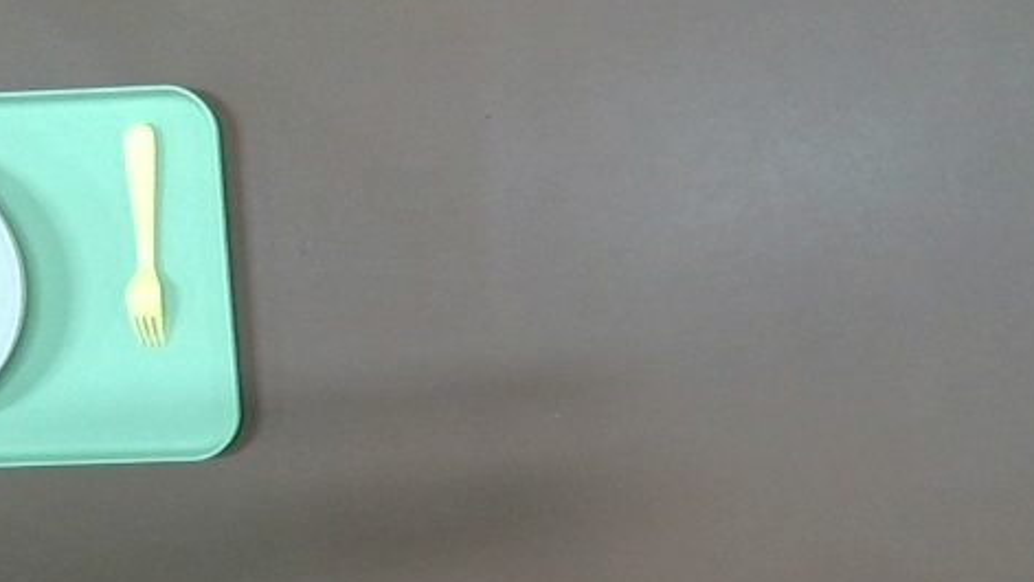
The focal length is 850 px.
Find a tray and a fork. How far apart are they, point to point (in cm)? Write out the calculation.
Tray: at (84, 396), depth ≈ 61.1 cm
Fork: at (141, 295), depth ≈ 60.2 cm
Offset in the image plane ≈ 8.7 cm
Depth offset = 61.1 − 60.2 = 0.9 cm
Straight-line distance = √(offset in the image plane² + depth offset²) = √(8.7² + 0.9²) = 8.7 cm
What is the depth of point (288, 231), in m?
0.60
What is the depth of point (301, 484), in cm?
61.7
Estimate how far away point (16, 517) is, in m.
0.62
